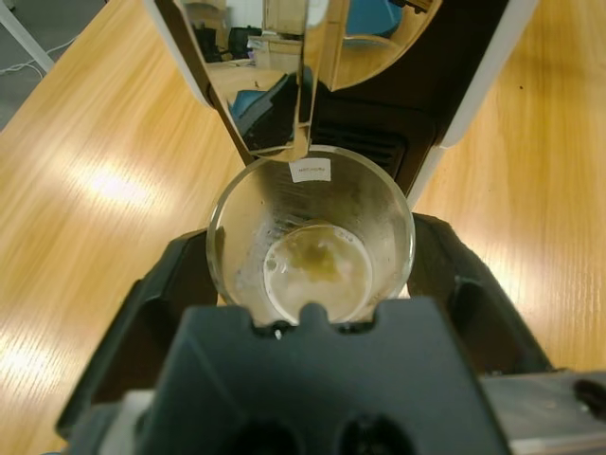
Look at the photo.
The spot at pixel x=473, y=17 sits 62 mm from the camera.
The spot at pixel x=576, y=304 lies at roughly 180 mm from the camera.
For the spot at pixel x=151, y=297 versus the spot at pixel x=463, y=210, the deeper object is the spot at pixel x=463, y=210.
The distance separating the spot at pixel x=473, y=17 and the spot at pixel x=573, y=135 is roughly 246 mm.
